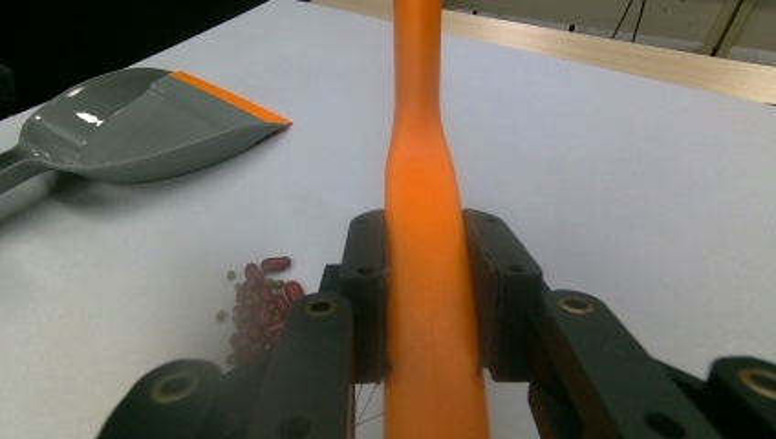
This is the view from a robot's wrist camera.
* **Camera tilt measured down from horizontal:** 47 deg
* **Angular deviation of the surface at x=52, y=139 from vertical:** 30 deg
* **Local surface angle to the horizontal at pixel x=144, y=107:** 2 deg
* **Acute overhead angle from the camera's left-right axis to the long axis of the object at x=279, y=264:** 3 deg
